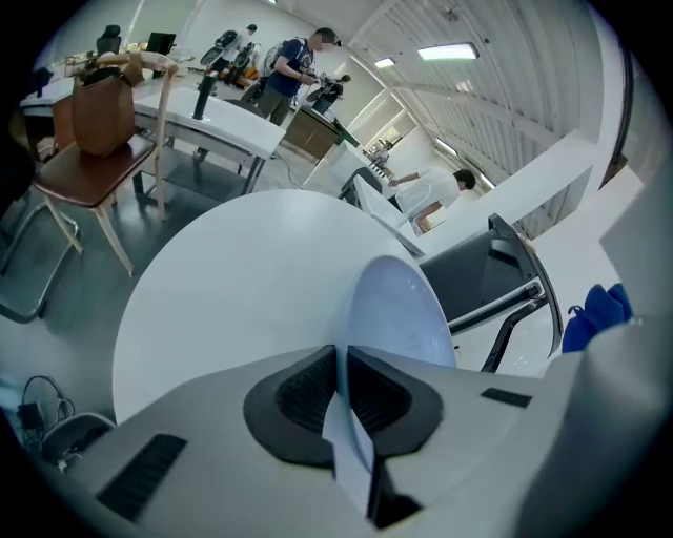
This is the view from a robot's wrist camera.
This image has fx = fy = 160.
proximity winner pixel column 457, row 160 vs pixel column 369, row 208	Pixel column 369, row 208.
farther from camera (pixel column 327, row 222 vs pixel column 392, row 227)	Pixel column 392, row 227.
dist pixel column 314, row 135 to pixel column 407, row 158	399 centimetres.
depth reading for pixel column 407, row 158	448 centimetres.
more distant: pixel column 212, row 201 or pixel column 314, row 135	Pixel column 314, row 135.
